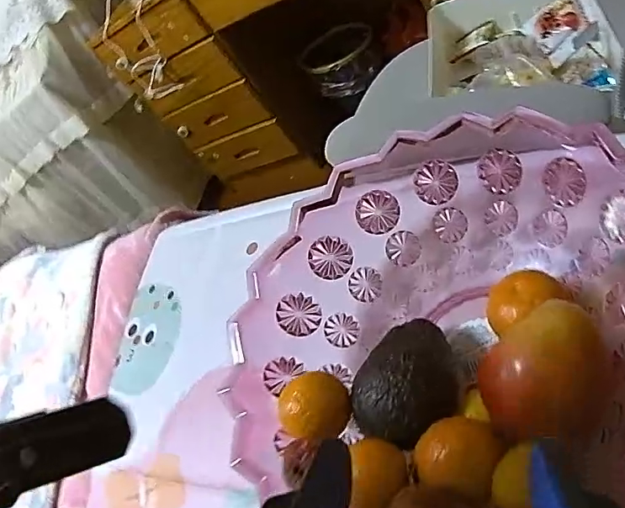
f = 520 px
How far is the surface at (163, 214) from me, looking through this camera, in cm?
85.4 centimeters
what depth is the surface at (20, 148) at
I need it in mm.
1464 millimeters
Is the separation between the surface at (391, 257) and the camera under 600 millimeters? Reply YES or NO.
YES
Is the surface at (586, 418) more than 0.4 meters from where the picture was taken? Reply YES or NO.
NO
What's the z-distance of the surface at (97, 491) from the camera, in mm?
416 millimeters
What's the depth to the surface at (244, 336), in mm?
312 millimeters
